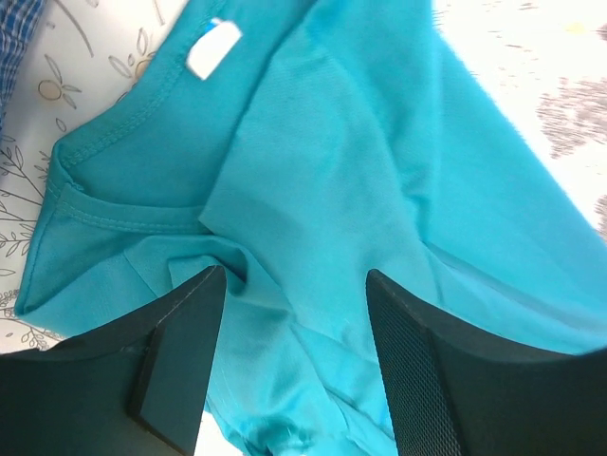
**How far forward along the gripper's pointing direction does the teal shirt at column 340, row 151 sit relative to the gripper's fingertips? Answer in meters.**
0.072m

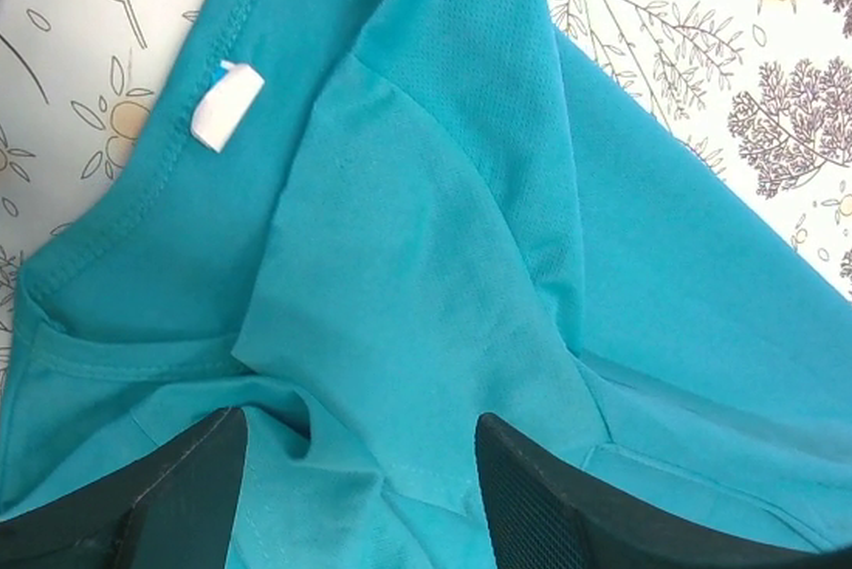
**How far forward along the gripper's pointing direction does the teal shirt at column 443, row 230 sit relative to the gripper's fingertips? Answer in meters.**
0.083m

